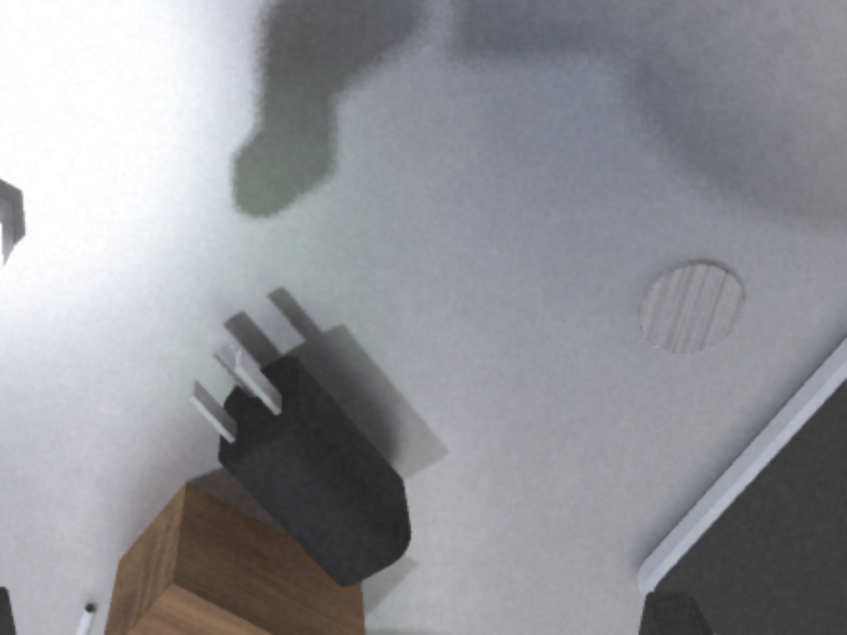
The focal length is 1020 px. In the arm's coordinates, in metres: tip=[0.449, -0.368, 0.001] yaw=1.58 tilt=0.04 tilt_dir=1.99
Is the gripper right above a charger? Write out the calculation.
Charger: at (307, 466)
Going straight down, the gripper lands at: (312, 296)
Offset right in the image ≈ -0.001 m
Offset up in the image ≈ -0.025 m
Image right, in the arm's axes = (cos(yaw), sin(yaw)) = (cos(1.58), sin(1.58)) = (-0.009, 1.000)
Image up, in the arm's axes = (-sin(yaw), cos(yaw)) = (-1.000, -0.009)
Move = offset right × image right + offset up × image up = -0.001 × (-0.009, 1.000) + (-0.025) × (-1.000, -0.009) = (0.025, -0.001) m
New position = tip + move = (0.449, -0.368) + (0.025, -0.001) = (0.474, -0.369) m
Length of the move = √(0.025² + (-0.001)²) = 0.025 m
Lined up (within 0.02 m)? 0.025 ≥ 0.02, so no
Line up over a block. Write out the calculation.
Block: at (234, 624)
Going straight down, the gripper lands at: (312, 296)
Offset right in the image ≈ -0.019 m
Offset up in the image ≈ -0.066 m
Image right, in the arm's axes = (cos(yaw), sin(yaw)) = (cos(1.58), sin(1.58)) = (-0.009, 1.000)
Image up, in the arm's axes = (-sin(yaw), cos(yaw)) = (-1.000, -0.009)
Move = offset right × image right + offset up × image up = -0.019 × (-0.009, 1.000) + (-0.066) × (-1.000, -0.009) = (0.066, -0.018) m
New position = tip + move = (0.449, -0.368) + (0.066, -0.018) = (0.515, -0.386) m
Length of the move = √(0.066² + (-0.018)²) = 0.068 m
Lined up before the move (within 0.02 m)? 0.068 ≥ 0.02, so no
